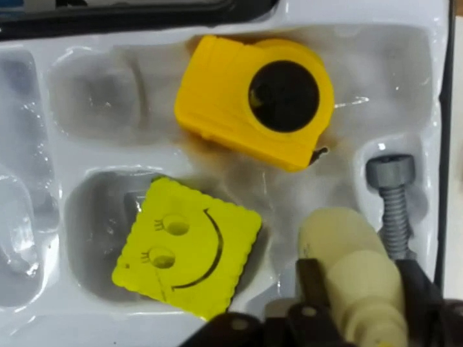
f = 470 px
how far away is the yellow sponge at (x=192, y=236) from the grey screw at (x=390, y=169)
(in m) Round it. 0.09 m
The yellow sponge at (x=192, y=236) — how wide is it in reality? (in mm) 49 mm
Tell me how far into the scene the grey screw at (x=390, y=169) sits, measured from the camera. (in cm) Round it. 20 cm
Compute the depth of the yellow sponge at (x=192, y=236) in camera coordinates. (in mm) 198 mm
